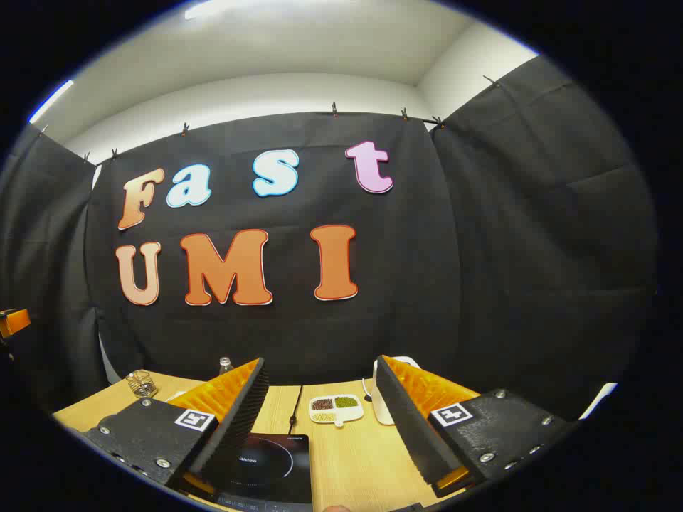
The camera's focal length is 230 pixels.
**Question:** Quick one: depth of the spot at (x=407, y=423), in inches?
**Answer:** 3.0

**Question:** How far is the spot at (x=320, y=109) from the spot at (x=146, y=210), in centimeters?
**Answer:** 105.5

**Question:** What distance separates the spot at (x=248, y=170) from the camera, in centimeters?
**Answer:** 83.4

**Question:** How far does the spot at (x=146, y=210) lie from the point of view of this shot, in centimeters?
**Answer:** 73.0

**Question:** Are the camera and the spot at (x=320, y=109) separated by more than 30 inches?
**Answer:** Yep.

